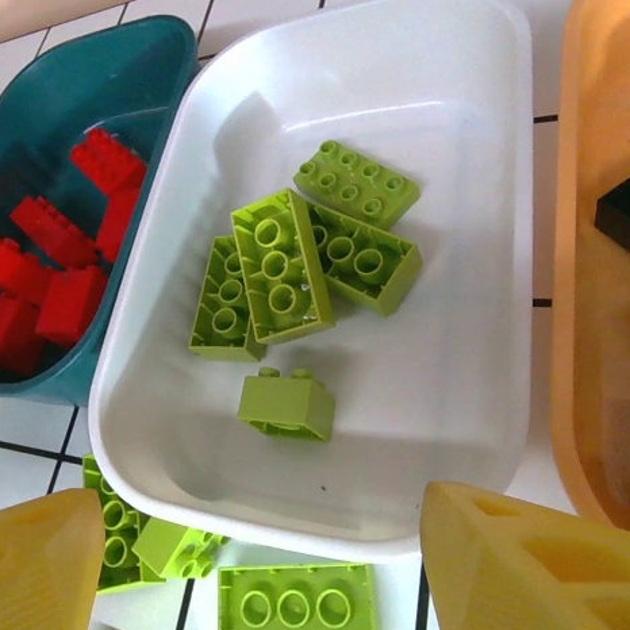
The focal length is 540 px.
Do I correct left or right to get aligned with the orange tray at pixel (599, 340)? right
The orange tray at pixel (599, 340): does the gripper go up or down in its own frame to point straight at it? down
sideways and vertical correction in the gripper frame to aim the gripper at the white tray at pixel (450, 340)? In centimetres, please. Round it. right 9, down 4
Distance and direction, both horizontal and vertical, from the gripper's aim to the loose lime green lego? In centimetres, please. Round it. right 2, down 12
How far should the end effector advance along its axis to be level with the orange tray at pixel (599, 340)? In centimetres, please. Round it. 11
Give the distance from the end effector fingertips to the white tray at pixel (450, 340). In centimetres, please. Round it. 17
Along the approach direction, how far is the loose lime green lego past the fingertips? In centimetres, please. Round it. 7
